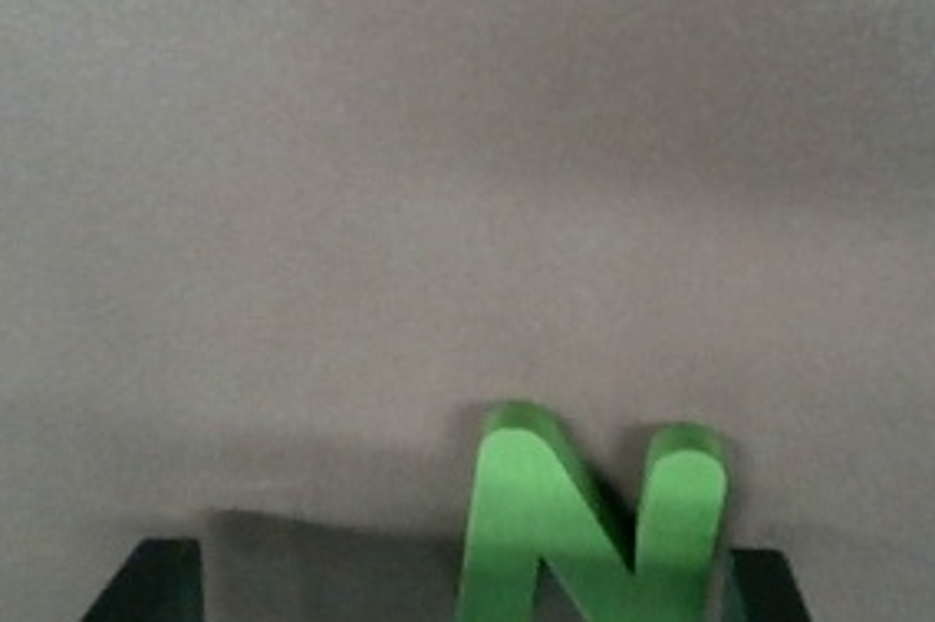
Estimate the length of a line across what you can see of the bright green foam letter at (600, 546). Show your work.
Actual size ≈ 2.8 cm
Edge pixels: (470, 529), (711, 562)
Size in the image = √((711 - 470)² + (562 - 529)²) = 243 px
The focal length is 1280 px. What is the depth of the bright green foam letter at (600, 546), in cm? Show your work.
Depth = focal length × actual size / size in the image = 1280 × 2.8 / 243 = 14.7 cm
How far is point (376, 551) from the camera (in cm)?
16.1
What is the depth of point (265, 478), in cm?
15.9
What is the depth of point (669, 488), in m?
0.147
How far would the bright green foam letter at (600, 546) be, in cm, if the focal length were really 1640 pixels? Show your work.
Depth = focal length × actual size / size in the image = 1640 × 2.8 / 243 = 18.9 cm
